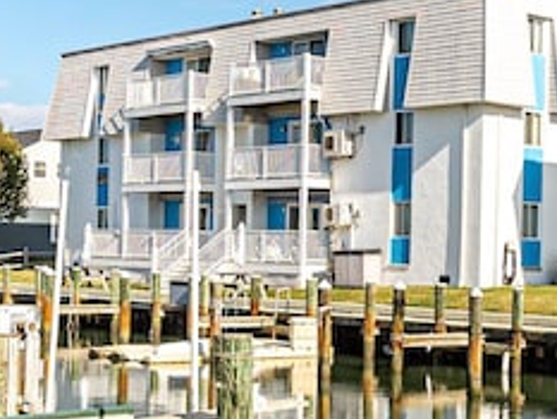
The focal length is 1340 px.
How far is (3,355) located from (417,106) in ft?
94.2

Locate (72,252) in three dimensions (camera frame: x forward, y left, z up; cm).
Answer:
(5844, 877, -182)

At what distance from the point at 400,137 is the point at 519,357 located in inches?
575

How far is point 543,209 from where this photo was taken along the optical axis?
4335 centimetres

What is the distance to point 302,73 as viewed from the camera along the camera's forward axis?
46.7 metres

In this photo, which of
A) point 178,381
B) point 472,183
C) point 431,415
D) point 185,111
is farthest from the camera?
point 185,111

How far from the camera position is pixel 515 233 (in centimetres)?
4248

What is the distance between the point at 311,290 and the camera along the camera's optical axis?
117 ft

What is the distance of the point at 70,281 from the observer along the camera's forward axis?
4505 centimetres

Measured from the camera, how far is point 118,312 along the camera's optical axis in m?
40.3

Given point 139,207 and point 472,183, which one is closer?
point 472,183

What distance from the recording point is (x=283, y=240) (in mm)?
45782

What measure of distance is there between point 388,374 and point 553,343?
4205 millimetres

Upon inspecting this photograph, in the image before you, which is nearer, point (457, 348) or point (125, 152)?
point (457, 348)

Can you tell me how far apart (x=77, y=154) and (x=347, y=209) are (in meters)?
18.7

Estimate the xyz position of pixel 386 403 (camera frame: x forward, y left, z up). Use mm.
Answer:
(28959, -2331, -4171)

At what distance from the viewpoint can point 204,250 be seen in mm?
46780

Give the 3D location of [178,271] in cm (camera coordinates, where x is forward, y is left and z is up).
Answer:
(4604, 338, -210)

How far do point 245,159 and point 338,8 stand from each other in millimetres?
6497

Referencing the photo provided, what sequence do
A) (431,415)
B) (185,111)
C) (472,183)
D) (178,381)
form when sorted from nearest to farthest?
(431,415)
(178,381)
(472,183)
(185,111)

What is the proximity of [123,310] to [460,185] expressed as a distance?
36.5 ft

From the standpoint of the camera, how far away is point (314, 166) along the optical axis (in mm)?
46602

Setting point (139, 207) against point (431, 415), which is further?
point (139, 207)
